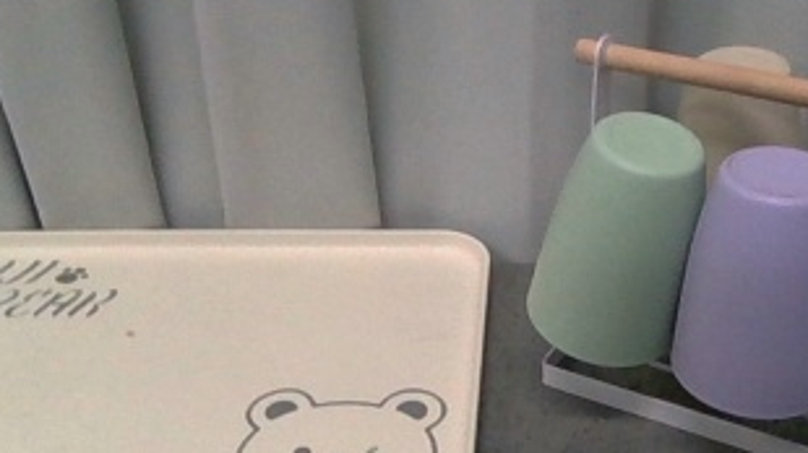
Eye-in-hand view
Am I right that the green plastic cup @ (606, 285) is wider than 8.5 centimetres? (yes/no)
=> no
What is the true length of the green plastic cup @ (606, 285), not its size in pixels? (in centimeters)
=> approx. 12.4 centimetres
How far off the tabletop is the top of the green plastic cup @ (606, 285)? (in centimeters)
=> approx. 16.6 centimetres
